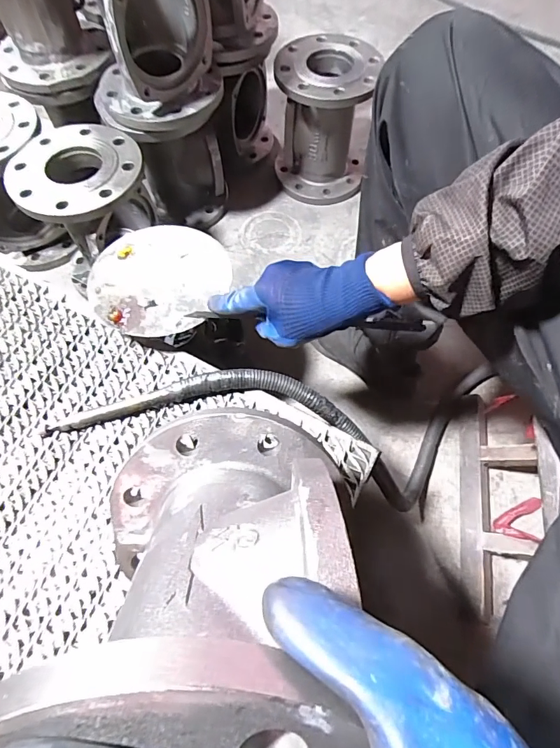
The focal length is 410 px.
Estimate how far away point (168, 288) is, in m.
0.485
